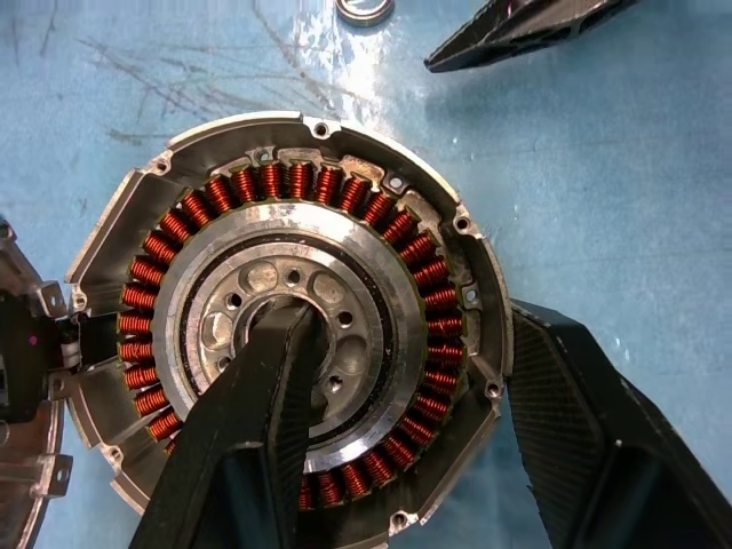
The scene depth at the spot at [284, 350] is 7.9 centimeters.
The spot at [341, 151] sits 10.5 centimeters from the camera.
From the lens, the motor housing @ [355, 300] is about 10.1 centimeters away.
Looking through the camera, the spot at [710, 187] is about 13.6 centimeters away.
Between the spot at [455, 167] and the spot at [619, 378], the one that lies farther from the camera is the spot at [455, 167].
Looking at the spot at [307, 379] and the spot at [619, 301], what sits nearer the lens is the spot at [307, 379].
The spot at [710, 187] lies at a distance from the spot at [307, 379] of about 13.5 centimeters.
